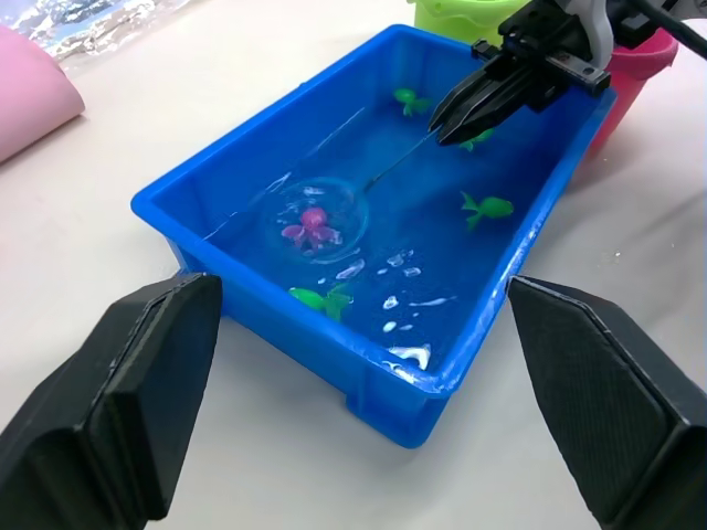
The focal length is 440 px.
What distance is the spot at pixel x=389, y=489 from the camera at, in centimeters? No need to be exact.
22 cm.
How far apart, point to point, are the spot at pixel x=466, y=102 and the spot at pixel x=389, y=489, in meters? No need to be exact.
0.23 m.
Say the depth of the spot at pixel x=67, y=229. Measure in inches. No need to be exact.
13 in.
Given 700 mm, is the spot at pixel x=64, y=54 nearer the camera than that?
Yes.
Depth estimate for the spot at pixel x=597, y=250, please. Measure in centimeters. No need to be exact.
32 cm.
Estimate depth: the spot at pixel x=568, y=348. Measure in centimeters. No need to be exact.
8 cm.
